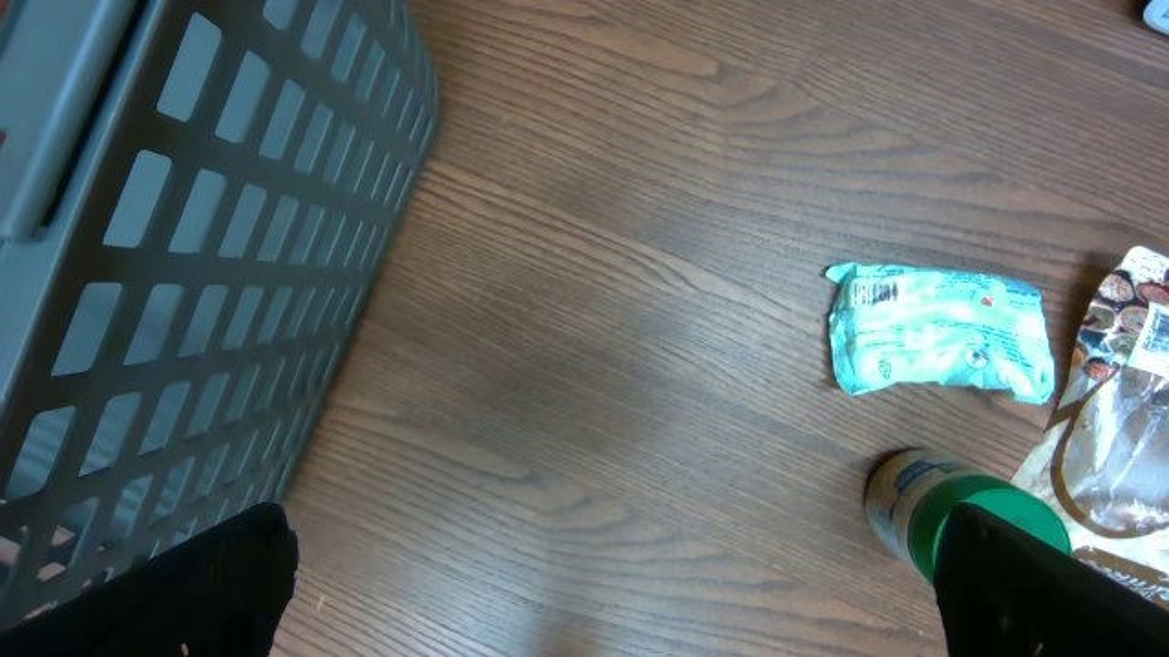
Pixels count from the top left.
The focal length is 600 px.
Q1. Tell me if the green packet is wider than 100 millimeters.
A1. Nope

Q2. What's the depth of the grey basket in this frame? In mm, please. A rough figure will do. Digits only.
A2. 180

